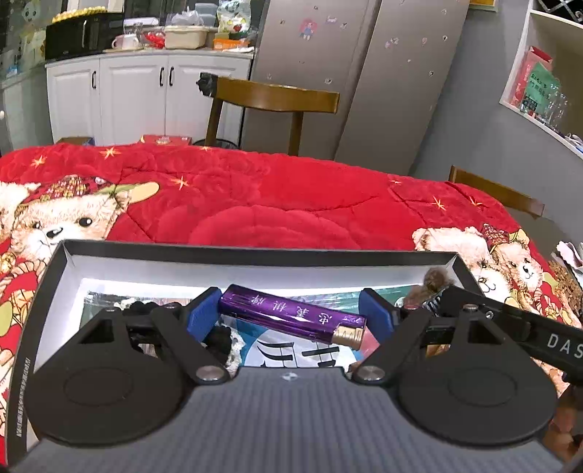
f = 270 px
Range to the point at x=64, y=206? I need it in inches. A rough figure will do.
Roughly 8in
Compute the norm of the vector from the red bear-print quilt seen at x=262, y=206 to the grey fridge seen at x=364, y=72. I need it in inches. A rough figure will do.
Roughly 42in
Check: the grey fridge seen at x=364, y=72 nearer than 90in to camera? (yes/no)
Yes
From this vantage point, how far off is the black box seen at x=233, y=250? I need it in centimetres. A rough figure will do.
Roughly 17cm
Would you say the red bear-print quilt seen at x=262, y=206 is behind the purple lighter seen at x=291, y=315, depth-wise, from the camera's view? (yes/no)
Yes
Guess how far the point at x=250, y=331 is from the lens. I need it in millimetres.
Roughly 162mm
